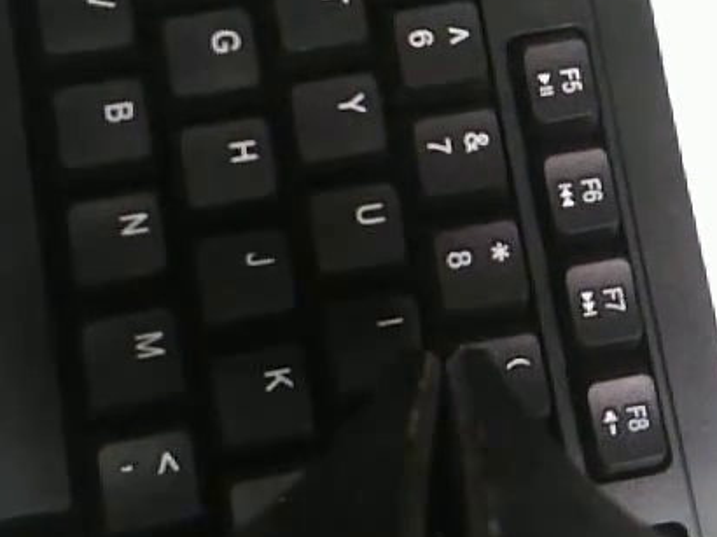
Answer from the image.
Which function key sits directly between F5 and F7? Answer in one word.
F6

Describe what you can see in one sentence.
A close, sideways view of part of a dark computer keyboard with white lettering, with dark gripper fingers reaching in from the bottom edge.

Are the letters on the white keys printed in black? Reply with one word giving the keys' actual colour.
Black

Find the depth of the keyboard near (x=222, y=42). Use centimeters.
Approximately 14.4 centimeters.

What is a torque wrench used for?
It is used to tighten a bolt or nut to a specific torque.

